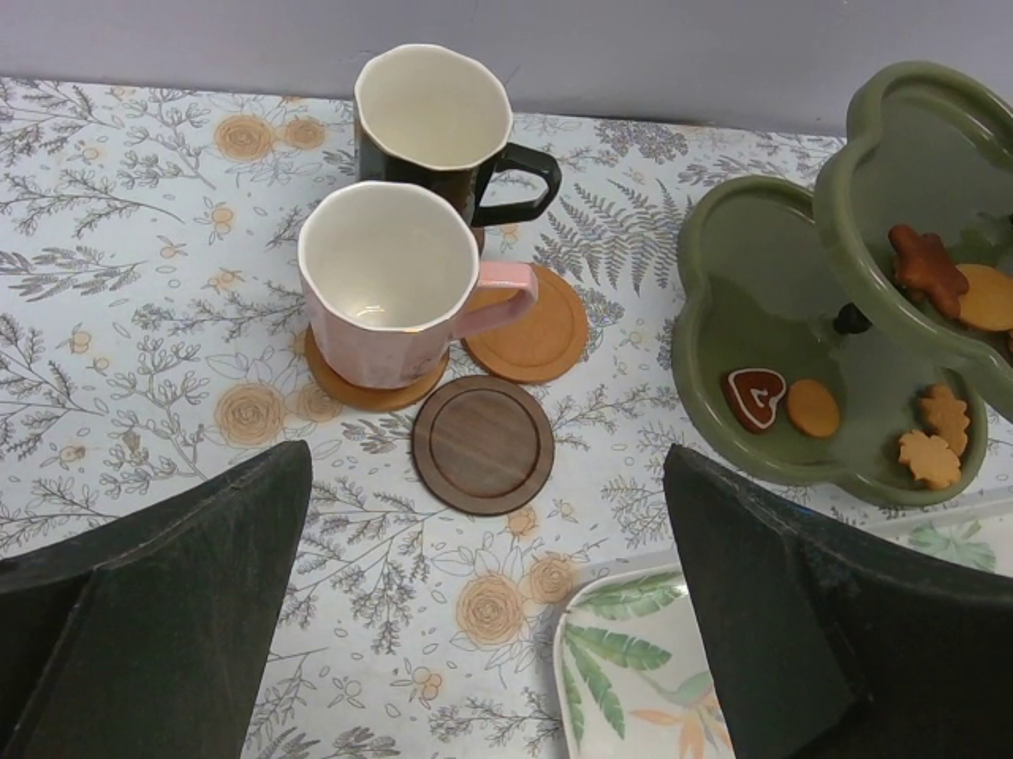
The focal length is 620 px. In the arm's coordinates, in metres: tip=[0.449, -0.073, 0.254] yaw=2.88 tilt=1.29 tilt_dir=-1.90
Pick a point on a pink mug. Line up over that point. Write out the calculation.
Pink mug: at (391, 269)
Going straight down, the gripper lands at: (403, 570)
Error right in the image ~ -0.022 m
Error up in the image ~ 0.158 m
Image right, in the arm's axes = (cos(yaw), sin(yaw)) = (cos(2.88), sin(2.88)) = (-0.966, 0.259)
Image up, in the arm's axes = (-sin(yaw), cos(yaw)) = (-0.259, -0.966)
Move = error right * image right + error up * image up = -0.022 * (-0.966, 0.259) + 0.158 * (-0.259, -0.966) = (-0.020, -0.158) m
Goal = tip + move = (0.449, -0.073) + (-0.020, -0.158) = (0.429, -0.231) m
Length of the move = sqrt((-0.020)**2 + (-0.158)**2) = 0.159 m
Lined up before moving (within 0.02 m)? 0.159 >= 0.02, so no
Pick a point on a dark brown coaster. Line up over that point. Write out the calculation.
Dark brown coaster: at (483, 443)
Going straight down, the gripper lands at: (403, 570)
Error right in the image ~ 0.045 m
Error up in the image ~ 0.077 m
Image right, in the arm's axes = (cos(yaw), sin(yaw)) = (cos(2.88), sin(2.88)) = (-0.966, 0.259)
Image up, in the arm's axes = (-sin(yaw), cos(yaw)) = (-0.259, -0.966)
Move = error right * image right + error up * image up = 0.045 * (-0.966, 0.259) + 0.077 * (-0.259, -0.966) = (-0.063, -0.063) m
Goal = tip + move = (0.449, -0.073) + (-0.063, -0.063) = (0.386, -0.136) m
Length of the move = sqrt((-0.063)**2 + (-0.063)**2) = 0.089 m
Lined up before moving (within 0.02 m)? 0.089 >= 0.02, so no
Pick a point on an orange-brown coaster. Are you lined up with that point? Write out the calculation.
Orange-brown coaster: at (535, 348)
Going straight down, the gripper lands at: (403, 570)
Error right in the image ~ 0.078 m
Error up in the image ~ 0.144 m
Image right, in the arm's axes = (cos(yaw), sin(yaw)) = (cos(2.88), sin(2.88)) = (-0.966, 0.259)
Image up, in the arm's axes = (-sin(yaw), cos(yaw)) = (-0.259, -0.966)
Move = error right * image right + error up * image up = 0.078 * (-0.966, 0.259) + 0.144 * (-0.259, -0.966) = (-0.113, -0.119) m
Goal = tip + move = (0.449, -0.073) + (-0.113, -0.119) = (0.336, -0.192) m
Length of the move = sqrt((-0.113)**2 + (-0.119)**2) = 0.164 m
Lined up (within 0.02 m)? 0.164 >= 0.02, so no
